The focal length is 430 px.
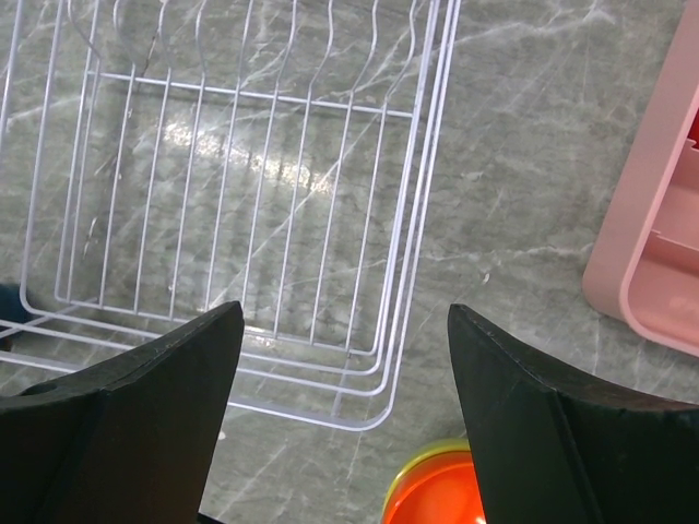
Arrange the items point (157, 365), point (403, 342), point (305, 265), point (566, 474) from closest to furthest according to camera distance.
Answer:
point (566, 474), point (157, 365), point (403, 342), point (305, 265)

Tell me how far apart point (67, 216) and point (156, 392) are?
0.373 meters

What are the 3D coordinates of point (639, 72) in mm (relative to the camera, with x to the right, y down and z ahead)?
(224, -149, 338)

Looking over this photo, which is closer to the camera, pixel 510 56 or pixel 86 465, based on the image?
pixel 86 465

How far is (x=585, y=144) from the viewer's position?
34.3 cm

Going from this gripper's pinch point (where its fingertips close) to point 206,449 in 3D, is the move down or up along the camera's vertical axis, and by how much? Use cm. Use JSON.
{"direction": "down", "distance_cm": 3.3}

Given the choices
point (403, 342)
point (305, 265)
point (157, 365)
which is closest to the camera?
point (157, 365)

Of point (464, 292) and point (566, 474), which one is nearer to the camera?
point (566, 474)

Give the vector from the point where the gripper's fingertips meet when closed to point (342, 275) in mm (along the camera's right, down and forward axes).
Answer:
(-8, -5, 213)

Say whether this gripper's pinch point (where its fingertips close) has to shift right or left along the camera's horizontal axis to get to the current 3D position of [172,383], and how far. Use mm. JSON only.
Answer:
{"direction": "left", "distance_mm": 36}

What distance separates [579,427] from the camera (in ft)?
0.201

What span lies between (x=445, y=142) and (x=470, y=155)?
2.3 cm

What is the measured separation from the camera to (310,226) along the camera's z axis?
36.4 centimetres

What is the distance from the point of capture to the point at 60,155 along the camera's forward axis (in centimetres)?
38.4

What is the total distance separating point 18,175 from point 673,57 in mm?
555

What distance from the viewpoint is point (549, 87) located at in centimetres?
34.4

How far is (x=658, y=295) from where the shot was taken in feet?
1.096

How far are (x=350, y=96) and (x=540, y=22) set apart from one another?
165mm

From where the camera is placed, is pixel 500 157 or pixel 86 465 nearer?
pixel 86 465

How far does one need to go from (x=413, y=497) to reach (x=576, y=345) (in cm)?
17.5

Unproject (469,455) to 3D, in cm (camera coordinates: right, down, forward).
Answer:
(7.4, 13.1, 28.5)

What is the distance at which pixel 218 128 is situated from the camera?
0.370m

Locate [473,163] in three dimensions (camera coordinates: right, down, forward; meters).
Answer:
(0.095, -0.079, 0.351)

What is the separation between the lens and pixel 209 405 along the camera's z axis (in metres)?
0.118

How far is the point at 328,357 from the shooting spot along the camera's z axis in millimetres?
364

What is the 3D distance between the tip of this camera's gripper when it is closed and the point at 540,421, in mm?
85

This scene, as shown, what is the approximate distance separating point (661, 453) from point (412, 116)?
335mm
